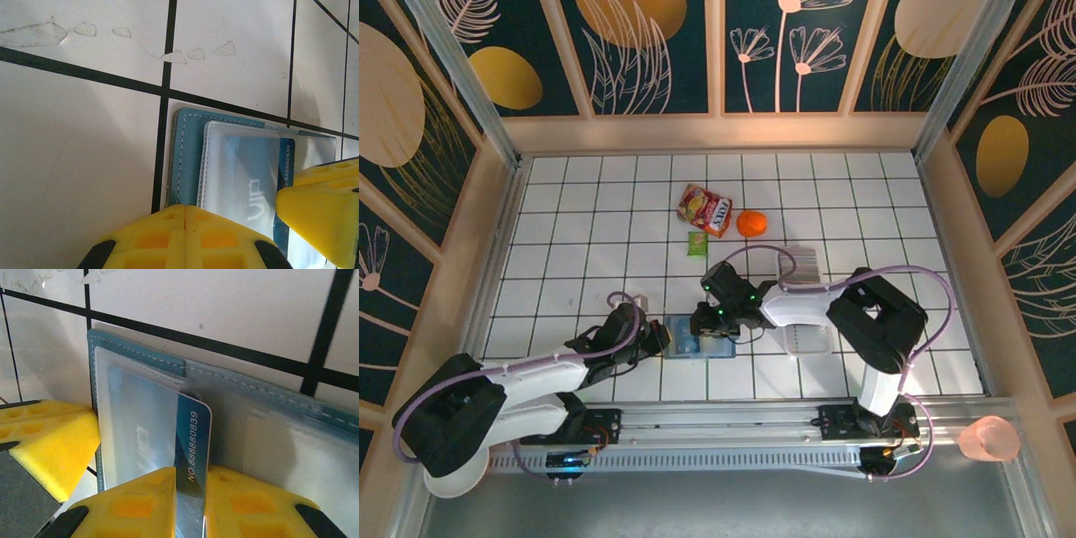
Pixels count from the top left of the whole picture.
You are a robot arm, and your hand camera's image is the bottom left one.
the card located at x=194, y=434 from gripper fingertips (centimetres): 2.2
